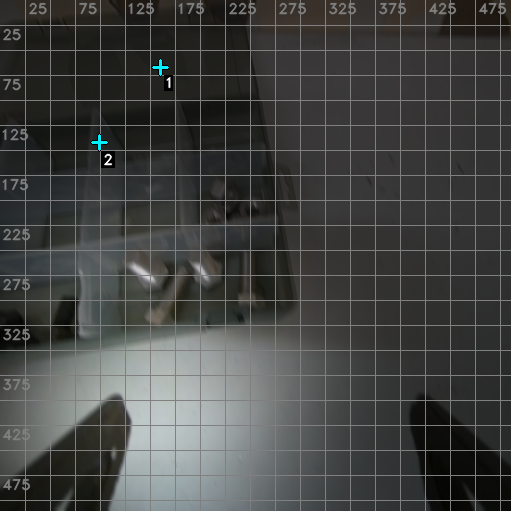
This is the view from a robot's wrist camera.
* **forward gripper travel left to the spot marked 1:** 36 centimetres
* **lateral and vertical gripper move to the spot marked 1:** Left by 13 centimetres and up by 12 centimetres
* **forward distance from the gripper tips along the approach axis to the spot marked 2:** 20 centimetres
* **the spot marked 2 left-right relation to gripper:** Left
